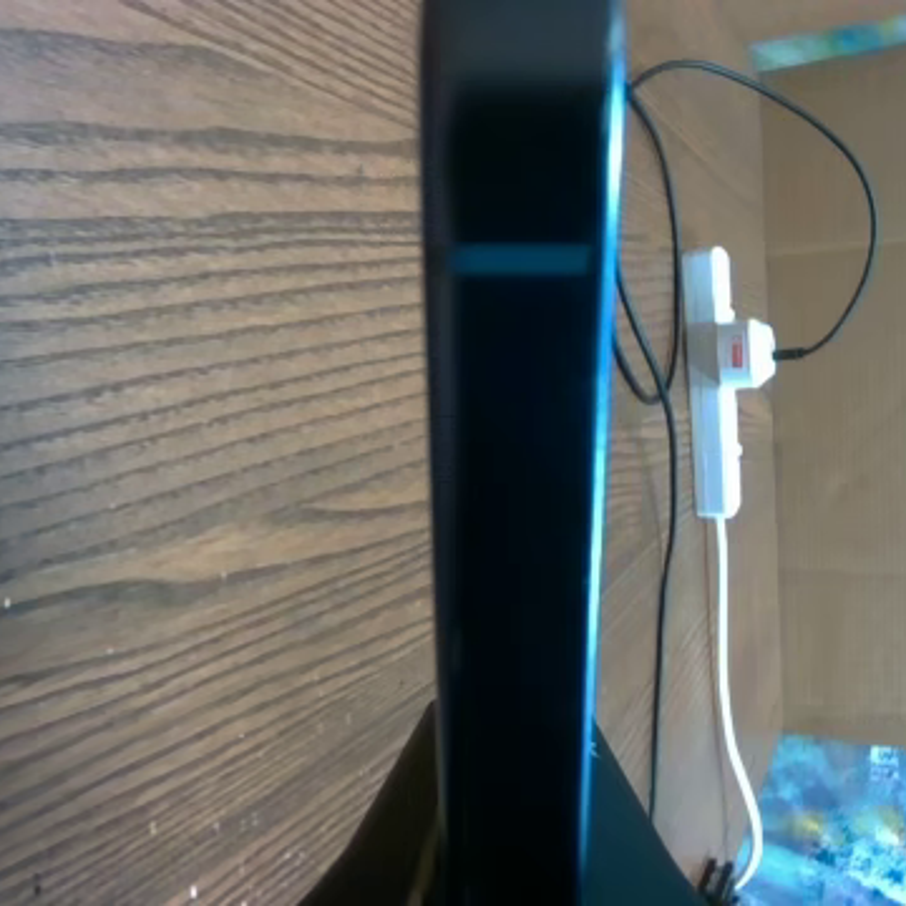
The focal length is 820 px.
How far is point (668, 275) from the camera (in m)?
0.576
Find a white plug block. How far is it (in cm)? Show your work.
Pixel: (731, 363)
Edge pixels: (725, 252), (739, 508)
Size in pixels = sqrt((739 - 725)^2 + (508 - 252)^2) = 256 px
Real size: about 20.2 cm
Depth = focal length * real size / size in pixels = 820 * 20.2 / 256 = 64.7 cm
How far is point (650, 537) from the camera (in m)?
0.522
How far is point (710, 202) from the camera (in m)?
0.695
